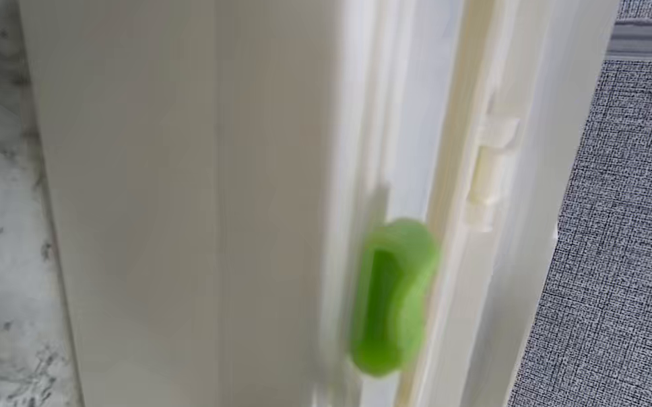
- How much more distant from the viewpoint is the spot at pixel x=0, y=305 than the spot at pixel x=300, y=218? Use cm. Answer in a sentence.
- In this image, the spot at pixel x=0, y=305 is behind the spot at pixel x=300, y=218 by roughly 2.5 cm.
- Relative to the camera, is the spot at pixel x=456, y=67 farther off than the spot at pixel x=279, y=108? Reply YES or NO.
- YES
- Is the spot at pixel x=508, y=169 more in the foreground than the spot at pixel x=472, y=108? Reply YES or NO.
- NO
- What distance is the spot at pixel x=238, y=175 from the camera at? Use cm. Answer in a sentence.
- The camera sees the spot at pixel x=238, y=175 at a depth of 6.9 cm.
